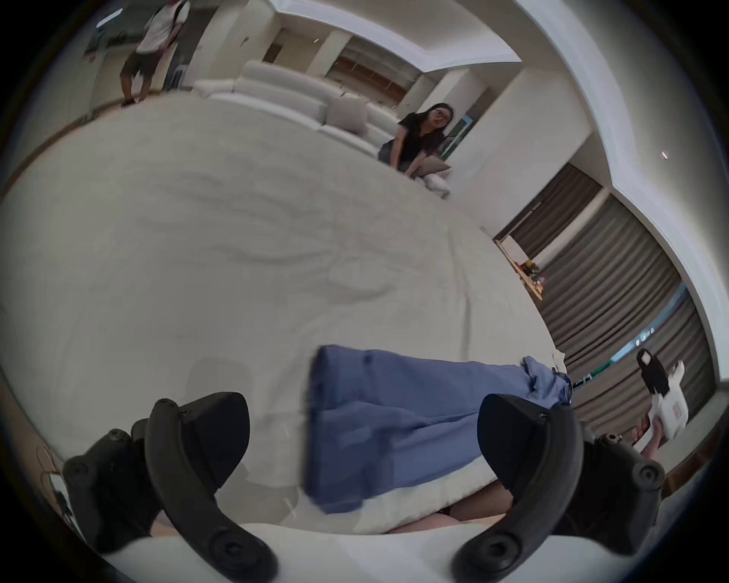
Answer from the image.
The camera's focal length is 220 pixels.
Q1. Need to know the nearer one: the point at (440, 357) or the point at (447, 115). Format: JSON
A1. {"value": "point at (440, 357)"}

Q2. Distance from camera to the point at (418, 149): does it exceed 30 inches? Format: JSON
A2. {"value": true}

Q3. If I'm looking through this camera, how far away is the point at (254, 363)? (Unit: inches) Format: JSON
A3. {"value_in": 5.6}

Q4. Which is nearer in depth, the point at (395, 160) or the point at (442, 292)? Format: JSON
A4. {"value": "point at (442, 292)"}

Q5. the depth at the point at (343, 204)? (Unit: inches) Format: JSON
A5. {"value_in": 13.2}

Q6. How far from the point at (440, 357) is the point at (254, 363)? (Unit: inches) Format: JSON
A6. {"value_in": 8.2}

